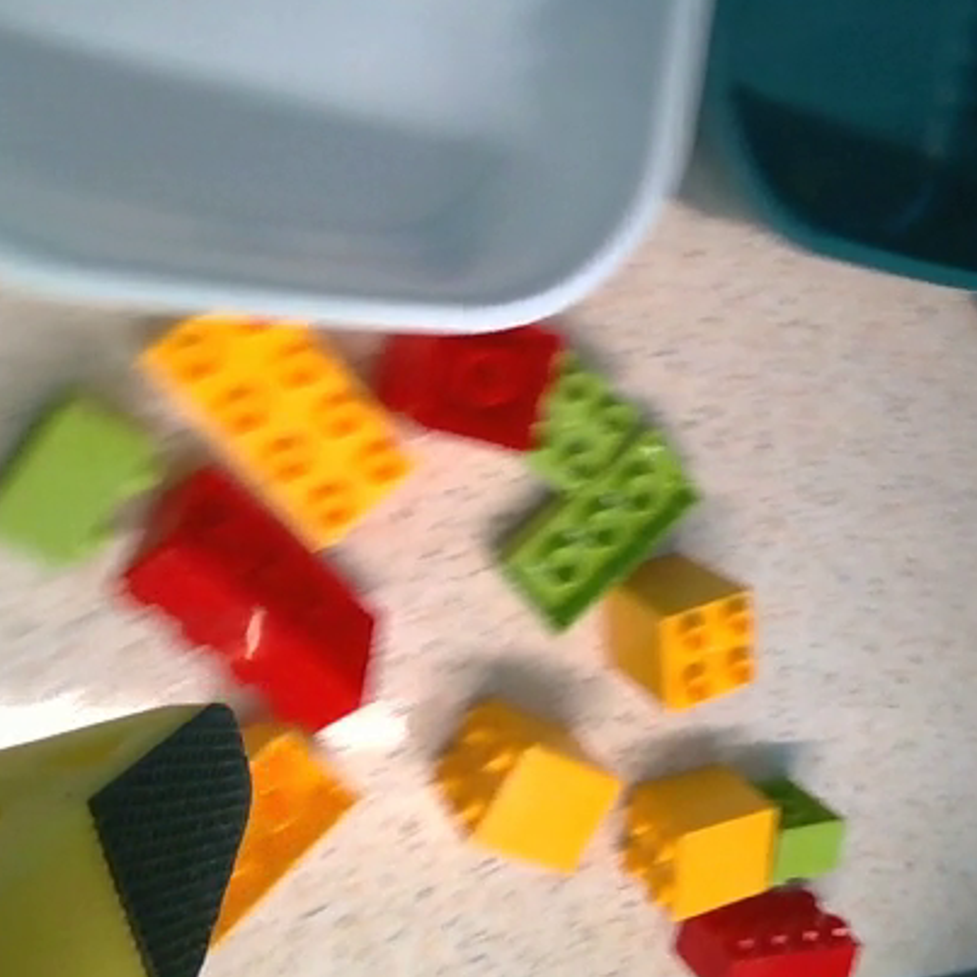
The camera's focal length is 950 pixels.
Operator: Looking at a transparency of this image from the side where it reads correctly, is the red lego at (x=221, y=568) to the left or right?
Robot: Left.
Operator: Measuring each object's horizontal distance from the right edge of the image, which is closer, the light green lego at (x=88, y=459) or the small green brick at (x=578, y=546)?
Robot: The small green brick.
Operator: Seen from the camera, does reaching the orange-yellow brick at (x=260, y=386) from its left put the hand between the light green lego at (x=88, y=459) and the orange-yellow brick at (x=260, y=386)?
Robot: Yes.
Operator: Poking the small green brick at (x=578, y=546) so it drifts toward the orange-yellow brick at (x=260, y=386): left or right side, as the camera sees it?
Robot: Right.
Operator: Turning the camera which way, right or left, would succeed in moving the red lego at (x=221, y=568) toward the centre of the frame?
Robot: Left.
